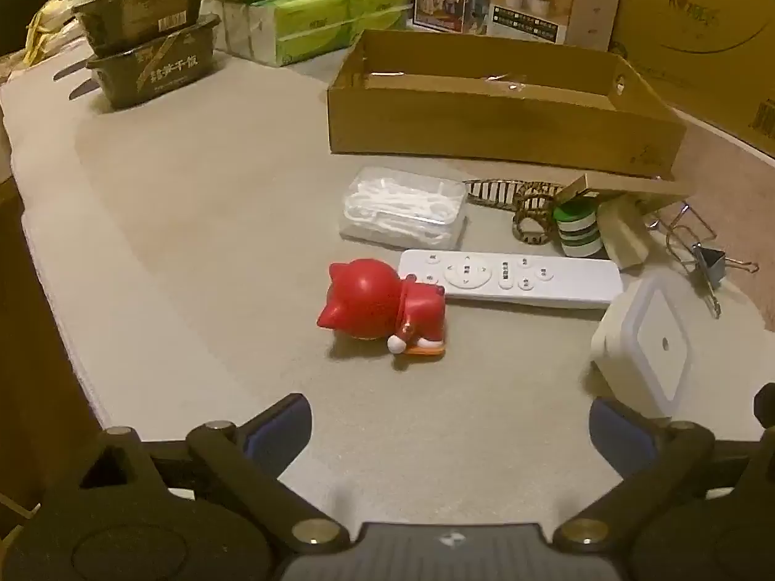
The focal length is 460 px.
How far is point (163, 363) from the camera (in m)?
0.232
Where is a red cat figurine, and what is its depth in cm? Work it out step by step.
Location: (369, 304)
Edges: (330, 286), (444, 328)
Size in the image = √((444 − 330)² + (328 − 286)²) = 121 px
Real size ≈ 6.5 cm
Depth = focal length × real size / size in the image = 460 × 6.5 / 121 = 24.7 cm
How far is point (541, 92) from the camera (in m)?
0.540
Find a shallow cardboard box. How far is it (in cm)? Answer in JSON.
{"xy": [455, 95], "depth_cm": 35.8}
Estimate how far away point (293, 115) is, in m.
0.452
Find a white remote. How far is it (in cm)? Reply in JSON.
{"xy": [479, 276], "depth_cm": 28.5}
